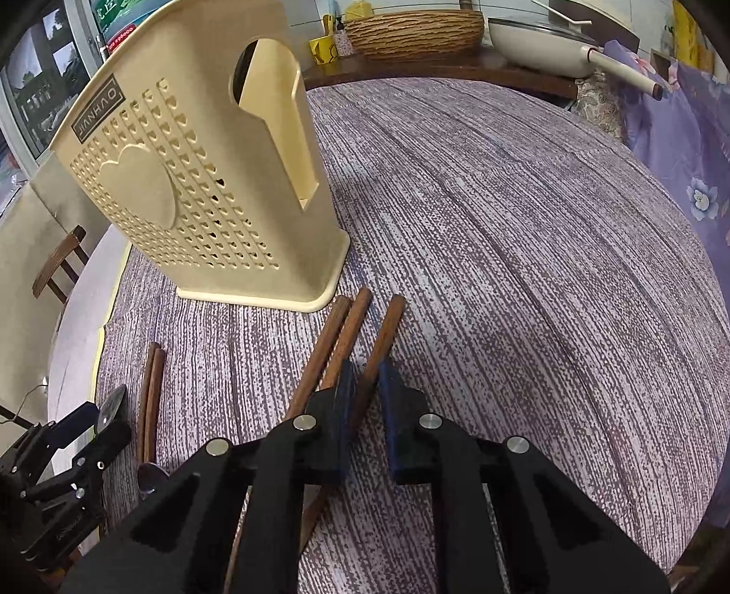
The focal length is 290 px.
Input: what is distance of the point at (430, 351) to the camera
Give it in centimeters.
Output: It's roughly 13.1 cm from the lens.
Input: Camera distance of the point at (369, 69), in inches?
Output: 20.2 in, roughly.
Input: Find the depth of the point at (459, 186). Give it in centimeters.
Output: The point at (459, 186) sits about 19.3 cm away.
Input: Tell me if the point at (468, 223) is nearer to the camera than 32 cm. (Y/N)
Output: Y
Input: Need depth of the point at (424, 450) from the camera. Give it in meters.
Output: I'd estimate 0.068 m.
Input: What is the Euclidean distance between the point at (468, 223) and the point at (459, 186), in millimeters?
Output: Approximately 40 mm.
